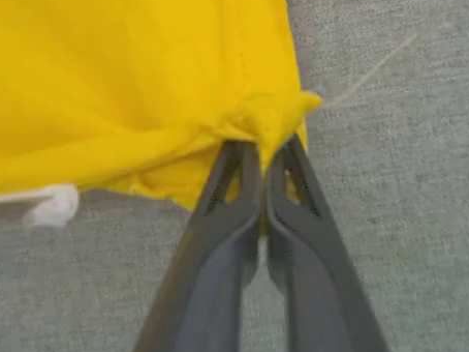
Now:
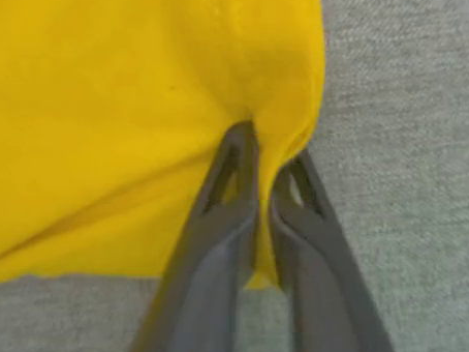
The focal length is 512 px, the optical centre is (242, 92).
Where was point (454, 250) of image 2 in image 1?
[434, 99]
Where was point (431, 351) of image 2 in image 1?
[419, 176]
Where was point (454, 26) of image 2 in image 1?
out of view
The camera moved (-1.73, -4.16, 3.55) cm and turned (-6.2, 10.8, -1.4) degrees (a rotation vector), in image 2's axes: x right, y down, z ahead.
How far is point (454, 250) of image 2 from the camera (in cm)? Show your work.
In image 1: (434, 99)
Lens distortion: small
Corrected for the turn = (434, 99) rotated by (6.2, -10.8, 1.4) degrees = (331, 48)
Parallax in y = 48 - 250 = -202 px
Pixels from centre = 48 - 92 = -44 px
Depth = (focal length * move down - pixels from centre * move ahead) / parallax = (512 * (-4.16) - (-44) * 3.55) / (-202) = (-2129.92 - (-156.2)) / (-202) = -1973.72 / (-202) = 9.8 cm
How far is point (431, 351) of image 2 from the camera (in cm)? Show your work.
In image 1: (419, 176)
Lens distortion: small
Corrected for the turn = (419, 176) rotated by (6.2, -10.8, 1.4) degrees = (314, 120)
Parallax in y = 120 - 351 = -231 px
Pixels from centre = 120 - 92 = 28 px
Depth = (focal length * move down - pixels from centre * move ahead) / parallax = (512 * (-4.16) - 28 * 3.55) / (-231) = (-2129.92 - 99.4) / (-231) = -2229.32 / (-231) = 9.7 cm
